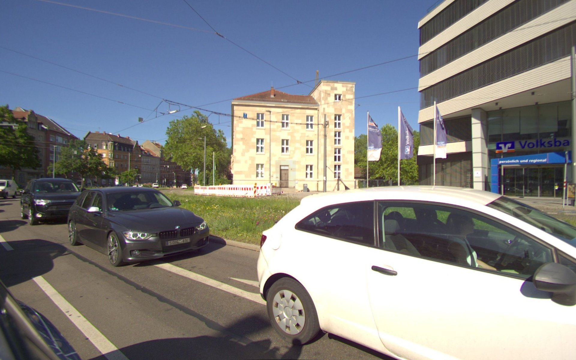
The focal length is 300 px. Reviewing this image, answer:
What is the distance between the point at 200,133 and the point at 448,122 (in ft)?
161

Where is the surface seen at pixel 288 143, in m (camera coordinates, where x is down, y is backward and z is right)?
(-4.89, -43.00, 0.71)

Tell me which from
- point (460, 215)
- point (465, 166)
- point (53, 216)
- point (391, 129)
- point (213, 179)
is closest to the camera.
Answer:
point (460, 215)

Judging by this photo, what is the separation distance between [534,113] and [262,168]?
30.4 metres

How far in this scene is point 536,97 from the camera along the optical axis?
24.9 meters

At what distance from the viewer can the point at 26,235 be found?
29.2 feet

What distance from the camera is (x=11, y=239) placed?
27.1 ft

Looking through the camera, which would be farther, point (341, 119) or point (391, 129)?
point (391, 129)

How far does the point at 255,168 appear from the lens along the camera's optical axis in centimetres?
4197

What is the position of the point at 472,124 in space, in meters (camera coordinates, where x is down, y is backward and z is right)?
(-5.01, -28.51, 17.95)

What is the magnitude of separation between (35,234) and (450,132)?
35086 millimetres

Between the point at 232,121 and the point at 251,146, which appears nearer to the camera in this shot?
the point at 251,146

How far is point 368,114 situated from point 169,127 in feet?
182

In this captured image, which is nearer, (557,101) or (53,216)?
(53,216)

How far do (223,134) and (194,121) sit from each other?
7.28 m

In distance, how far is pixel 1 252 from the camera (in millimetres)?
6597

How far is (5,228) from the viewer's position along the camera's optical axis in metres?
10.1

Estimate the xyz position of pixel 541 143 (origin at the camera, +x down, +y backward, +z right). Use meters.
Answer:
(-3.08, -26.55, 22.86)

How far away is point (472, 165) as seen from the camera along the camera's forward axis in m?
31.1

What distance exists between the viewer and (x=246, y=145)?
41810 mm

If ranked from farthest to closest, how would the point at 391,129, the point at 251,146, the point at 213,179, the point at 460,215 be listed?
1. the point at 391,129
2. the point at 213,179
3. the point at 251,146
4. the point at 460,215

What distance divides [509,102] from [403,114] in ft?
36.6

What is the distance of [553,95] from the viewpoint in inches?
960
